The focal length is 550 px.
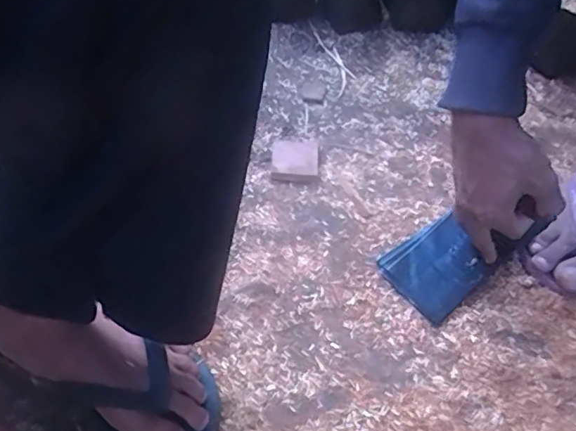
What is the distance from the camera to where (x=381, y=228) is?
0.627 meters

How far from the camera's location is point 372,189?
26.20 inches

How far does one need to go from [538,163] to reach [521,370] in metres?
0.201

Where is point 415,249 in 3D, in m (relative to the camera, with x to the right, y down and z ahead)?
(0.139, 0.037, 0.604)

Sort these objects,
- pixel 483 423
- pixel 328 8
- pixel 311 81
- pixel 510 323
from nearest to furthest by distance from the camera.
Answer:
pixel 483 423 < pixel 510 323 < pixel 311 81 < pixel 328 8

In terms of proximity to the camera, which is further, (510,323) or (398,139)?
(398,139)

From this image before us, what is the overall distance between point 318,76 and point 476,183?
1.276 feet

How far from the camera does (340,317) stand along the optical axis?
1.855ft

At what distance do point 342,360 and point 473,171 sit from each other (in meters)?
0.217

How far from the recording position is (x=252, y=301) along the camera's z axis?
22.23 inches

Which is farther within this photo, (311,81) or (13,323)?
(311,81)

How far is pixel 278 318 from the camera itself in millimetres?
561

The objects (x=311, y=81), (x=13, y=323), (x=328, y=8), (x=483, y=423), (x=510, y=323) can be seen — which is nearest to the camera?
(x=13, y=323)

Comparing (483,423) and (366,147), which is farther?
(366,147)

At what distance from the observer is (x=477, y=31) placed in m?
0.445

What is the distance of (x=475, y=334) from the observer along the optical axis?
54.9cm

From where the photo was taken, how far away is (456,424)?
1.612ft

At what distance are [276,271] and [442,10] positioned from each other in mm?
501

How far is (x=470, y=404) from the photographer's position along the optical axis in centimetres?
50.6

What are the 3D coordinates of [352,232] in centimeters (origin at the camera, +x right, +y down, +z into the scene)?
(7.3, 1.9, 62.4)

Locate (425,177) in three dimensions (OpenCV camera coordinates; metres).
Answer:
(0.171, -0.047, 0.682)

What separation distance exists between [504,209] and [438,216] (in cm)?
17.2

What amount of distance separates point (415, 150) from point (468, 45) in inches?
10.50
